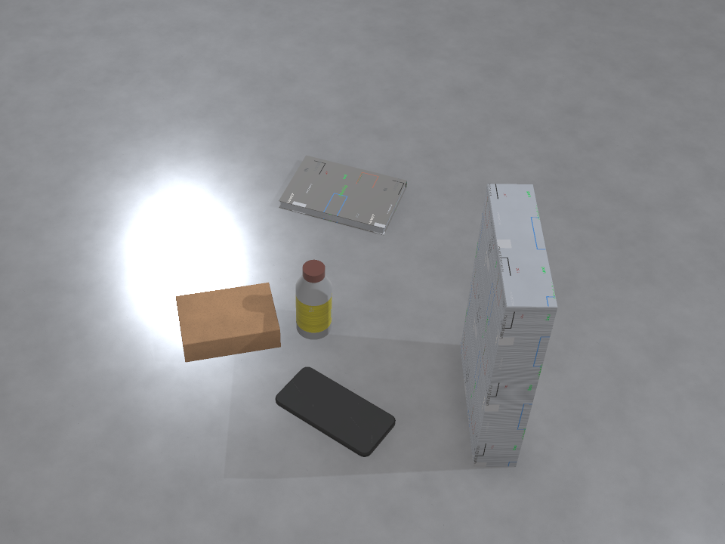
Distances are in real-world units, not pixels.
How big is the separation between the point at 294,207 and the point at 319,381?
342 mm

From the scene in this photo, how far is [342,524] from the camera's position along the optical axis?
1200mm

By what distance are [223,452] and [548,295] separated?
0.47 metres

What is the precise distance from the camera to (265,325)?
1.36m

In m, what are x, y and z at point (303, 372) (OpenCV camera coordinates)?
(-0.079, 0.134, 1.345)

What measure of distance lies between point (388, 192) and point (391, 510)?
0.56 metres

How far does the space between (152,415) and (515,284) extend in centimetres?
52.0

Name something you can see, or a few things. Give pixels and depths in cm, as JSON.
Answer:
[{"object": "phone", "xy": [335, 411], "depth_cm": 130.3}, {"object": "bottle", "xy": [313, 301], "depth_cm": 133.8}]

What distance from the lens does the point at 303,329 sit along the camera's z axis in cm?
138.4

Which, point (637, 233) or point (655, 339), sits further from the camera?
point (637, 233)

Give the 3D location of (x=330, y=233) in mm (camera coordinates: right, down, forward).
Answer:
(-49, -58, 1541)

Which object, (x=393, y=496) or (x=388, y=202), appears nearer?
(x=393, y=496)

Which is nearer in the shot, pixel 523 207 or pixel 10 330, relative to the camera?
pixel 523 207

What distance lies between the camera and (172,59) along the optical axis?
6.044 ft

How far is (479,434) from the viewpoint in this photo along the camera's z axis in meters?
1.21

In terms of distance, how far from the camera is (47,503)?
120.6 cm

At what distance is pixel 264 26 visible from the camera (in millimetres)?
1926

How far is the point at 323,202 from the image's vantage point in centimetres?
156.8
